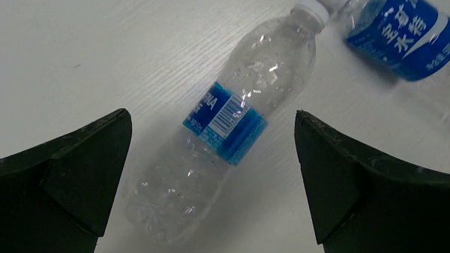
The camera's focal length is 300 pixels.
axial distance tip to the blue label located at (x=222, y=119): 3.7 centimetres
hand lateral shift for the blue-labelled bottle located at (x=267, y=70): 4.2 centimetres to the right
TCP lateral offset to the blue label located at (x=222, y=119): 0.5 centimetres to the right
